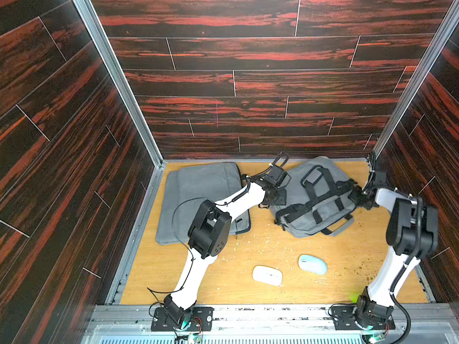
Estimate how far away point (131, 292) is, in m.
0.820
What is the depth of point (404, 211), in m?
0.553
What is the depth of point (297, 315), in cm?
76.3
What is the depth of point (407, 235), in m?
0.535
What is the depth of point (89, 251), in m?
0.748
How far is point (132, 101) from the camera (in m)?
0.950
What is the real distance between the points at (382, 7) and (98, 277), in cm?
132.5
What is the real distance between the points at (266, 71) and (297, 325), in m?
0.918
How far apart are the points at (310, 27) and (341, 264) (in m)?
0.870
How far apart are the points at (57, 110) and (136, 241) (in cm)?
56.4
